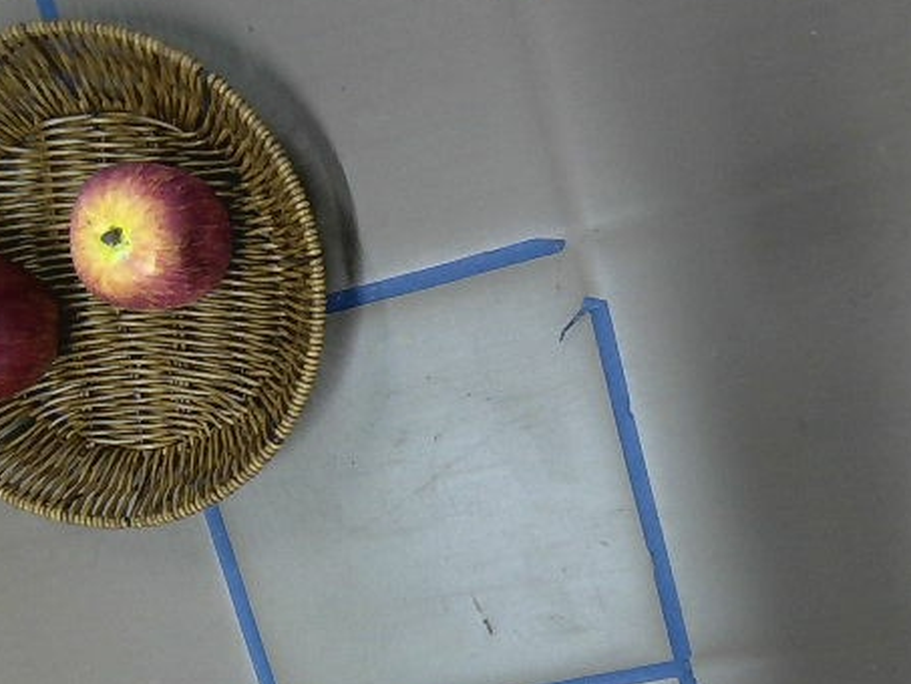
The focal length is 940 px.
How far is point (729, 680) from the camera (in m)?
0.50
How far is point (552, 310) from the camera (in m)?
0.47
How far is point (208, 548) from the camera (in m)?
0.52
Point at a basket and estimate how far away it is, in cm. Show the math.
Location: (159, 411)
Endpoints: (100, 25), (100, 526)
Span in pixels = 526 - 25 = 501 px
Actual span ≈ 24.5 cm
Distance = focal length × actual span / span in pixels = 940 × 24.5 / 501 = 46.0 cm
